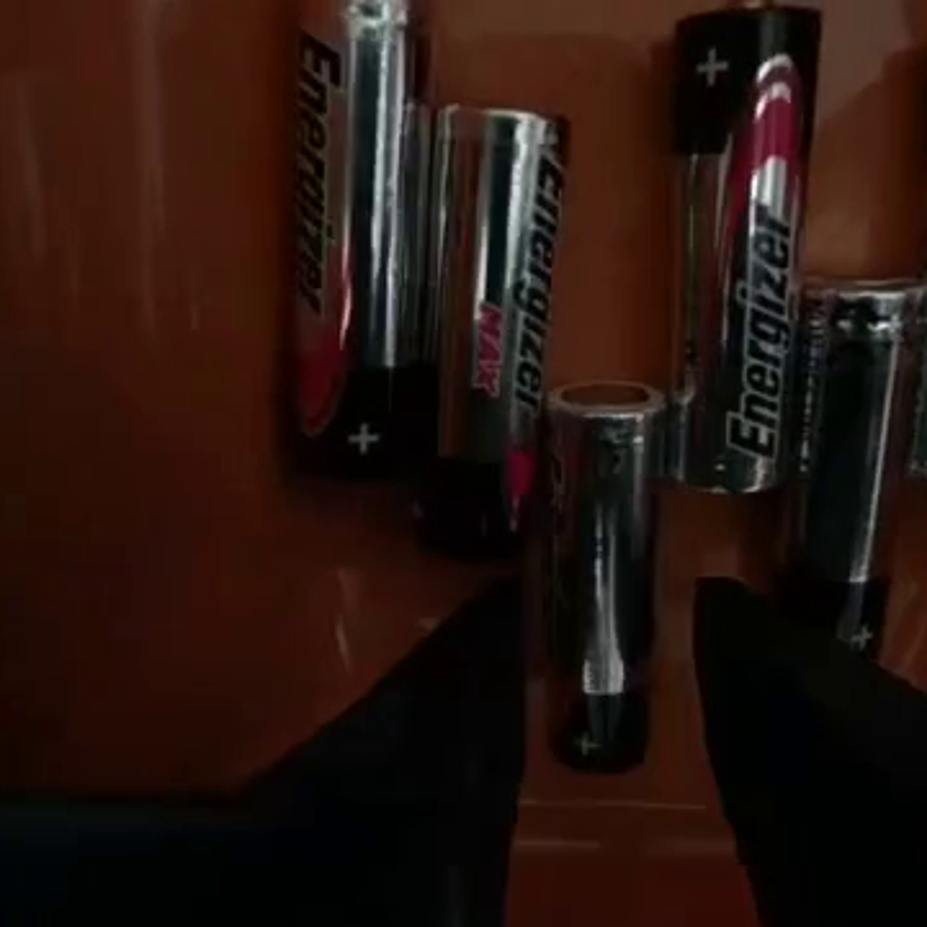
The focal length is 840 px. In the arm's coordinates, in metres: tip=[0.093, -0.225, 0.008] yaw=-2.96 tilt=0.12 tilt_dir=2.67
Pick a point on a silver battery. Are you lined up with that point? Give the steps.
Silver battery: at (598, 575)
Going straight down, the gripper lands at: (603, 617)
Gap right in the image ≈ -0.002 m
Gap up in the image ≈ 0.010 m
Image right, in the arm's axes = (cos(yaw), sin(yaw)) = (cos(-2.96), sin(-2.96)) = (-0.984, -0.181)
Image up, in the arm's axes = (-sin(yaw), cos(yaw)) = (0.181, -0.984)
Move = gap right × image right + gap up × image up = -0.002 × (-0.984, -0.181) + 0.010 × (0.181, -0.984) = (0.004, -0.009) m
New position = tip + move = (0.093, -0.225) + (0.004, -0.009) = (0.097, -0.234) m
Distance to move = √(0.004² + (-0.009)²) = 0.010 m
Lined up (within 0.02 m)? 0.010 < 0.02, so yes
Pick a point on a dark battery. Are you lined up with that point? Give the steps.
Dark battery: at (361, 410)
Going straight down, the gripper lands at: (603, 617)
Gap right in the image ≈ -0.029 m
Gap up in the image ≈ 0.031 m
Image right, in the arm's axes = (cos(yaw), sin(yaw)) = (cos(-2.96), sin(-2.96)) = (-0.984, -0.181)
Image up, in the arm's axes = (-sin(yaw), cos(yaw)) = (0.181, -0.984)
Move = gap right × image right + gap up × image up = -0.029 × (-0.984, -0.181) + 0.031 × (0.181, -0.984) = (0.034, -0.025) m
New position = tip + move = (0.093, -0.225) + (0.034, -0.025) = (0.127, -0.250) m
Distance to move = √(0.034² + (-0.025)²) = 0.042 m
Lined up (within 0.02 m)? 0.042 ≥ 0.02, so no
